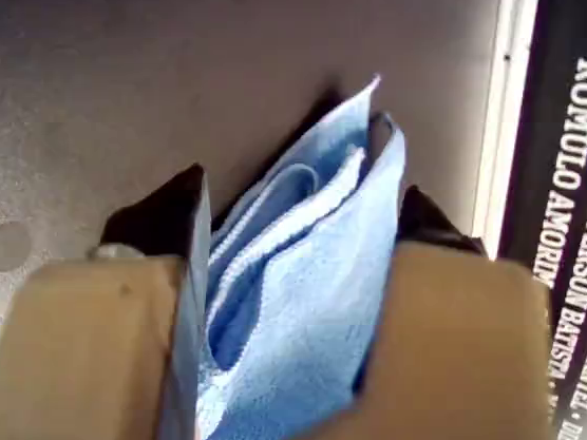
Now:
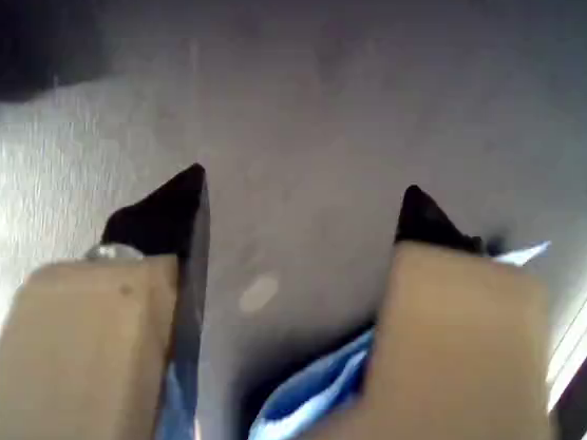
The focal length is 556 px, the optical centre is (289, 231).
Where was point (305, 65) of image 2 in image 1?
out of view
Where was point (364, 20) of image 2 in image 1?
out of view
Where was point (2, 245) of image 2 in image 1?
out of view
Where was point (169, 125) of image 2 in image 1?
out of view
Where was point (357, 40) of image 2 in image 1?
out of view
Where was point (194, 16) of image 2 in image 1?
out of view
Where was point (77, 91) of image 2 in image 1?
out of view
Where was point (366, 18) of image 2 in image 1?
out of view
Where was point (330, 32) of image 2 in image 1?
out of view
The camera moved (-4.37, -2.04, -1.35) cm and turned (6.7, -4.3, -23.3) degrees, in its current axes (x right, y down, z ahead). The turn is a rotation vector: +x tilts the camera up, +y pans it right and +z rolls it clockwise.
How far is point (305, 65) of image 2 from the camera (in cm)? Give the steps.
In image 1: out of view, so can't triangulate
Depth by eye ≈ 10.8 cm
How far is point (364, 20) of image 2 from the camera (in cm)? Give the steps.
In image 1: out of view, so can't triangulate
Depth by eye ≈ 11.1 cm
